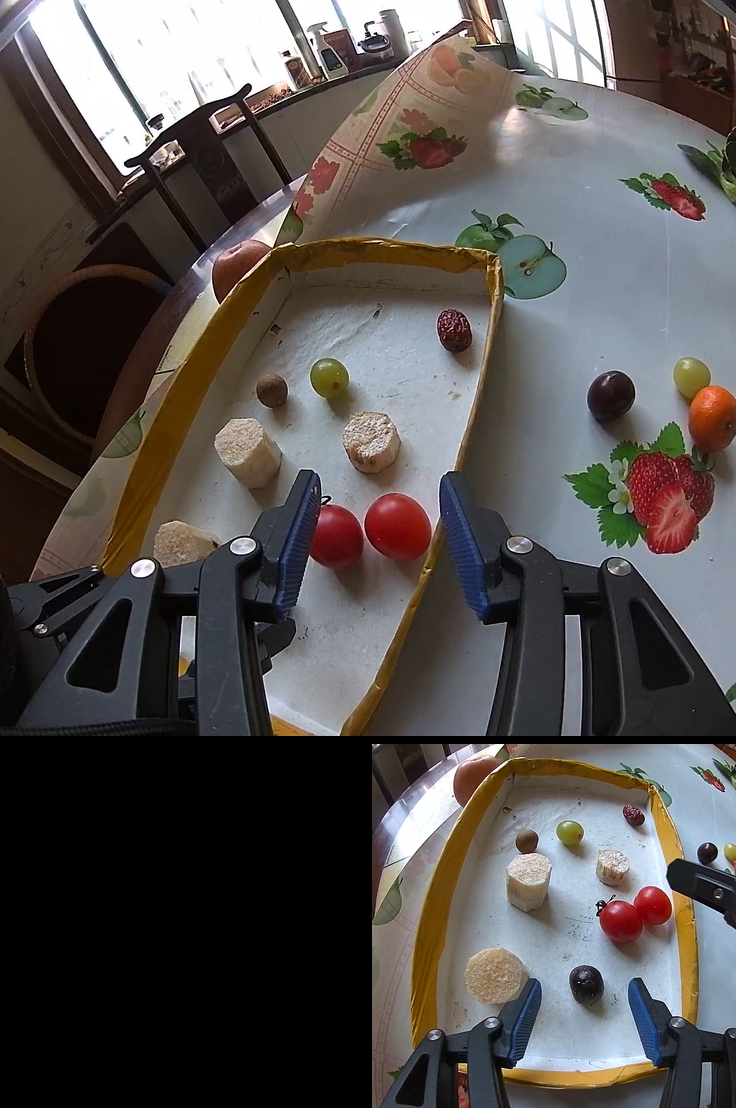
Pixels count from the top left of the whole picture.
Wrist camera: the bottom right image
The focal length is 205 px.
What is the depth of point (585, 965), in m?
0.15
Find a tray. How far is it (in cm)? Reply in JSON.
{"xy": [689, 945], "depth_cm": 14.0}
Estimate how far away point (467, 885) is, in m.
0.16
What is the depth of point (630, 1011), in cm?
14.6
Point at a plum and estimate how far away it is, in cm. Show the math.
Location: (586, 985)
Opposite edges: (570, 990), (602, 980)
Size in the image = sqrt((602 - 570)^2 + (990 - 980)^2) = 34 px
True size: about 2.2 cm
Depth = focal length * true size / size in the image = 205 * 2.2 / 34 = 13.3 cm
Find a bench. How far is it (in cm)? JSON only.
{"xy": [721, 821], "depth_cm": 24.5}
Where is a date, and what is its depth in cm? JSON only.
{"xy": [633, 815], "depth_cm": 19.6}
